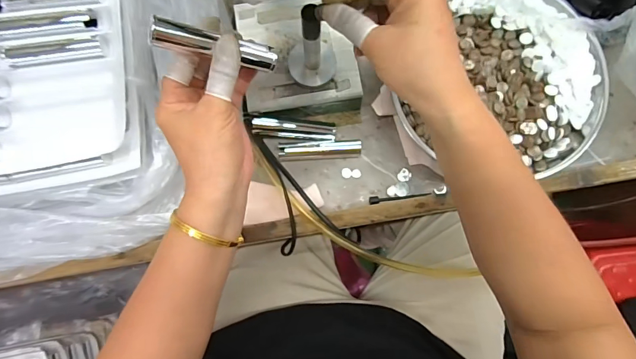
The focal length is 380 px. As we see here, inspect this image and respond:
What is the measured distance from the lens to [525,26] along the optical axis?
427 millimetres

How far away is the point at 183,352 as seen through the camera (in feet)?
1.014

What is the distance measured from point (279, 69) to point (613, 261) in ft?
1.913

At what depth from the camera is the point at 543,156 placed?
1.374 feet

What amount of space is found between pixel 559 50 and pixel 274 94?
12.50 inches

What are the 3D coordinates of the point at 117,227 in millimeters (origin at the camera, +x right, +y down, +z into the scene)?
(-197, 48, 377)

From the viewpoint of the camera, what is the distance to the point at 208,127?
27.4 cm

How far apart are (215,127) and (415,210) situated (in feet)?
0.762

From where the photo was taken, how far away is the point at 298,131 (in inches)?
16.95

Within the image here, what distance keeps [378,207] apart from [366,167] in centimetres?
5.4

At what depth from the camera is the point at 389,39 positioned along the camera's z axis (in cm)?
26.3

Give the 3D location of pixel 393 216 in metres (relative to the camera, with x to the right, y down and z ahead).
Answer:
(0.080, 0.039, 0.407)

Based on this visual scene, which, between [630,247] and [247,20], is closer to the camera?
[247,20]

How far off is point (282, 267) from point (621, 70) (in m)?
0.468

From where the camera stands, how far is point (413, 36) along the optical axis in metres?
0.256

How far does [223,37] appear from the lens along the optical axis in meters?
0.265

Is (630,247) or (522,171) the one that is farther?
(630,247)

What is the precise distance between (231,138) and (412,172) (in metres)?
0.230

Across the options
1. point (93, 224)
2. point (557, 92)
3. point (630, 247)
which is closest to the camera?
point (93, 224)

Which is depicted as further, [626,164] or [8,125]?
[626,164]

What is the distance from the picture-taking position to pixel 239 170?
295 mm

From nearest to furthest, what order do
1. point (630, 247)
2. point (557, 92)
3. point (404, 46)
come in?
point (404, 46), point (557, 92), point (630, 247)

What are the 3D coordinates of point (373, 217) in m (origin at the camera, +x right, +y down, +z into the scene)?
(0.059, 0.041, 0.407)
